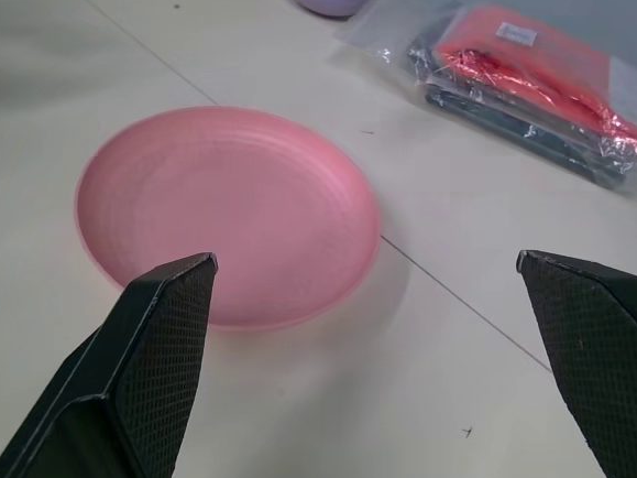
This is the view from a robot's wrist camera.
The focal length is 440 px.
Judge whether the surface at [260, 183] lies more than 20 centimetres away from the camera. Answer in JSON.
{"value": true}
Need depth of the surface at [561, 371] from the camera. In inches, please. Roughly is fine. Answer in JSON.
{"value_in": 3}
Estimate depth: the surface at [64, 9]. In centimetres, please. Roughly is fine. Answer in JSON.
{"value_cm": 42}
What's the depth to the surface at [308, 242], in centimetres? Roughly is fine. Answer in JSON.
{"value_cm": 31}
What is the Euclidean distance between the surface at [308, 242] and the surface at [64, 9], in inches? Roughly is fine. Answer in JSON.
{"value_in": 14}
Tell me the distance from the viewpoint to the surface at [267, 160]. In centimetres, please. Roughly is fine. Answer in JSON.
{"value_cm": 35}
